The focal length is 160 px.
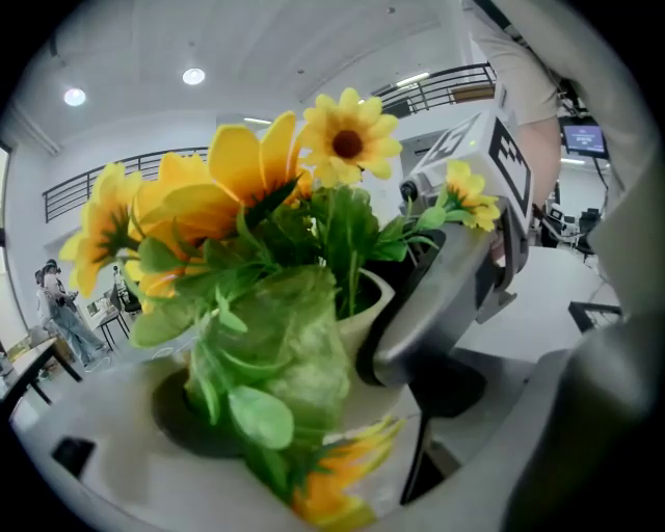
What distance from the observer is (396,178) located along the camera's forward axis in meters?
1.662

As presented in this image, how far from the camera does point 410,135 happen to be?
2.414 m

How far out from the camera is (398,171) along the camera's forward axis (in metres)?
1.635
